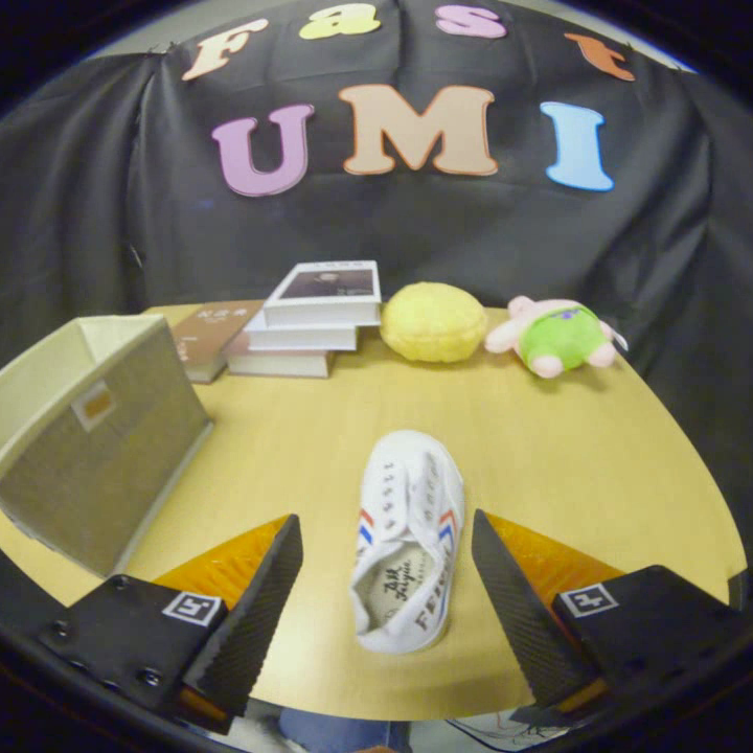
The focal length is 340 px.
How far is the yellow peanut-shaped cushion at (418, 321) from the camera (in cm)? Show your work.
Actual size ≈ 15.6 cm
Edges: (382, 319), (485, 325)
Size in pixels = √((485 − 382)² + (325 − 319)²) = 103 px
Distance = focal length × actual size / size in pixels = 340 × 15.6 / 103 = 51.5 cm
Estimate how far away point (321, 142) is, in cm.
64.0
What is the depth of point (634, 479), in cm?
31.3
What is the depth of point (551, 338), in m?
0.440
